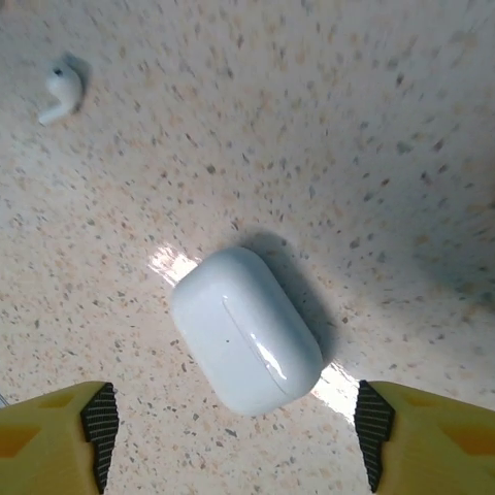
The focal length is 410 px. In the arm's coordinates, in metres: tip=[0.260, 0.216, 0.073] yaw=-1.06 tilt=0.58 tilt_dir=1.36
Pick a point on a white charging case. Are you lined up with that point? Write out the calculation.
White charging case: pixel (252, 344)
Where the gripper would land: (295, 343)
Offset right in the image ≈ -0.014 m
Offset up in the image ≈ -0.001 m
Image right, in the arm's axes = (cos(yaw), sin(yaw)) = (cos(-1.06), sin(-1.06)) = (0.489, -0.872)
Image up, in the arm's axes = (-sin(yaw), cos(yaw)) = (0.872, 0.489)
Move = offset right × image right + offset up × image up = -0.014 × (0.489, -0.872) + (-0.001) × (0.872, 0.489) = (-0.008, 0.012) m
New position = tip + move = (0.260, 0.216) + (-0.008, 0.012) = (0.252, 0.228) m
Distance to move = √((-0.008)² + 0.012²) = 0.014 m
Lined up (within 0.02 m)? 0.014 < 0.02, so yes
